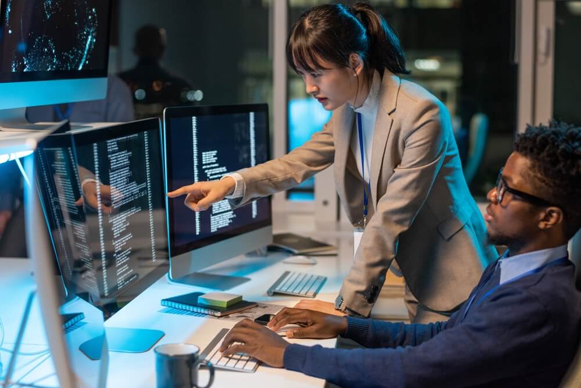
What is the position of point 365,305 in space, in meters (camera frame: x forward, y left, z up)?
(1.63, -0.18, -0.26)

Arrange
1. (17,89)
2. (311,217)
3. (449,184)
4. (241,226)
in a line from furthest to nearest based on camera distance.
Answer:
(311,217) → (241,226) → (449,184) → (17,89)

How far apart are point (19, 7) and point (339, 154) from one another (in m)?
0.88

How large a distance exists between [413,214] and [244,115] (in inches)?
26.5

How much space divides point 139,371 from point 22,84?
26.7 inches

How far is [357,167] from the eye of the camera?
74.9 inches

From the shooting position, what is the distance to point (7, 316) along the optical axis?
1.18 m

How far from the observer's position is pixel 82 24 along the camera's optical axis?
1775mm

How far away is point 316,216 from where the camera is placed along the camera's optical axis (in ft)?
10.1

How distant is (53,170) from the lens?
1063mm

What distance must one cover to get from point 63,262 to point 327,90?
85cm

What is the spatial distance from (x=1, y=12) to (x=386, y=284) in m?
1.48

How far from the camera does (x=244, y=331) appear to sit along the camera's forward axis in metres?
1.38

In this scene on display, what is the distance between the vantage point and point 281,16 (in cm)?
330

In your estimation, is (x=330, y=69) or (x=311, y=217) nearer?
(x=330, y=69)

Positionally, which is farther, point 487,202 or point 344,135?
point 487,202

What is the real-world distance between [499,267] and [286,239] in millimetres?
1258

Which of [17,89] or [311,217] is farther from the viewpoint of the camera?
[311,217]

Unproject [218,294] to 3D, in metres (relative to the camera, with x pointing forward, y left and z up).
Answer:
(1.75, 0.18, -0.25)

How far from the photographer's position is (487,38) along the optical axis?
3.67 m

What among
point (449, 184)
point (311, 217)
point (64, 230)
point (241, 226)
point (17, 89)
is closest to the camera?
point (64, 230)

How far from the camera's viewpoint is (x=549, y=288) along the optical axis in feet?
3.91

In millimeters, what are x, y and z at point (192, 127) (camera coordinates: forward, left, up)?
(1854, 265, 178)
